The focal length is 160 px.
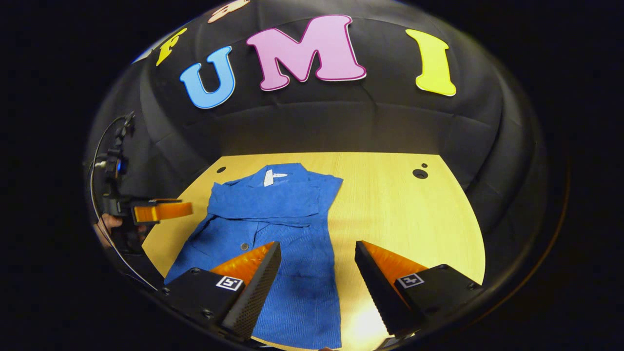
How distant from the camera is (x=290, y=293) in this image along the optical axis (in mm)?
213

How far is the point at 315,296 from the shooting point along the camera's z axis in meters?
0.205

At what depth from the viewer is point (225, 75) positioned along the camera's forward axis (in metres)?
0.414

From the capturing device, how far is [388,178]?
1.529ft

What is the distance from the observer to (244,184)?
55.9cm

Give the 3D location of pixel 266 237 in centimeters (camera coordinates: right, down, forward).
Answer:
(-10.9, 15.5, 33.4)

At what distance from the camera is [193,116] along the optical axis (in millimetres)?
585

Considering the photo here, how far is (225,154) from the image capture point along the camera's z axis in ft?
2.607

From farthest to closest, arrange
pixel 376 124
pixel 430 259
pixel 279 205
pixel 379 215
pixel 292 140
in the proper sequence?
pixel 292 140 > pixel 376 124 > pixel 279 205 > pixel 379 215 > pixel 430 259

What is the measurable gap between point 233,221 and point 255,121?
0.457 meters

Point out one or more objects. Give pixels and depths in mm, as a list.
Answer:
- table (399, 214): 337 mm
- blue shirt (263, 200): 445 mm

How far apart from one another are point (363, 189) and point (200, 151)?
3.235ft

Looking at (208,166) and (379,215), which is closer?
(379,215)

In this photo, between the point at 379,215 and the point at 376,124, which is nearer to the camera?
the point at 379,215

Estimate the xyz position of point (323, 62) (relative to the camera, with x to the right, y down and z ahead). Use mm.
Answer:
(33, -398, 344)

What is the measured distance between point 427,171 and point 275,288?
595 millimetres

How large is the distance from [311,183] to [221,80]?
601 mm

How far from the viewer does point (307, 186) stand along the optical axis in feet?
1.546
